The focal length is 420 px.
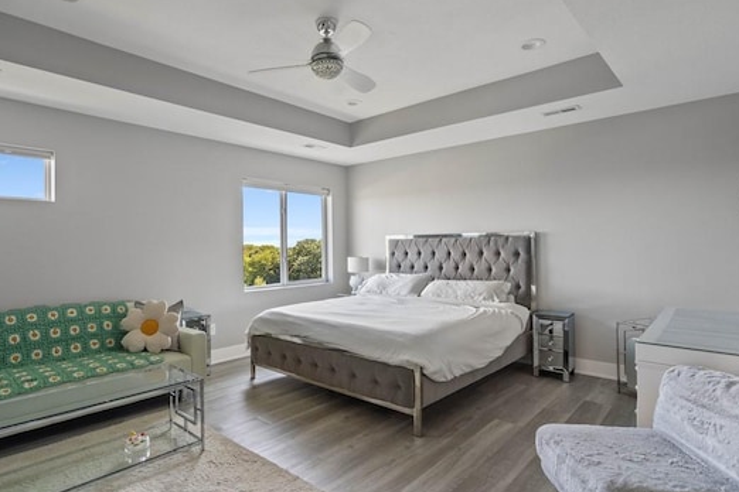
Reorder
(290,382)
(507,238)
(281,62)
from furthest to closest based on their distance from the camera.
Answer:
1. (507,238)
2. (290,382)
3. (281,62)

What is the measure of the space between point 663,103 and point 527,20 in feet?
6.03

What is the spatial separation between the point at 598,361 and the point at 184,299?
14.0 feet

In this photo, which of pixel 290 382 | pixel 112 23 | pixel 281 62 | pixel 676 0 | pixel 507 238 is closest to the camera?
pixel 676 0

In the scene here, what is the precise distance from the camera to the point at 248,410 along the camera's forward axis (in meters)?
3.37

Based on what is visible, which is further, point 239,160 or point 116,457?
point 239,160

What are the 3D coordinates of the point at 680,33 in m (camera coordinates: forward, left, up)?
(2.51, -1.75, 1.21)

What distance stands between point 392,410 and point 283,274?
9.00 ft

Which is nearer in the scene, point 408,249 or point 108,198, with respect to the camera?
point 108,198

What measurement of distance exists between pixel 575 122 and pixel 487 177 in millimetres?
1046

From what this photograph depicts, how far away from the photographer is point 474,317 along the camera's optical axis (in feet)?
12.2

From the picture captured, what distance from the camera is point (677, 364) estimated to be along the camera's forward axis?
2.19 meters

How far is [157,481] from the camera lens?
234cm

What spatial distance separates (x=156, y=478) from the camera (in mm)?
2366

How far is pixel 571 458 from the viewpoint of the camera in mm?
1812

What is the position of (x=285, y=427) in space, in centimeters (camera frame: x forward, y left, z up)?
(308, 62, -132)

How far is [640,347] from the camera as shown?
7.52 ft

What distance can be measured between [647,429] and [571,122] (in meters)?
3.16

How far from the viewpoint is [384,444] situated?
2.86 metres

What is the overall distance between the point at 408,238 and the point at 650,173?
2.67m

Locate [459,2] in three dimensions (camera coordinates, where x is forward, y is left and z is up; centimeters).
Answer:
(263, -55, 151)

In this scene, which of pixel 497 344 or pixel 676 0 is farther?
pixel 497 344

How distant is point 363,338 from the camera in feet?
10.8
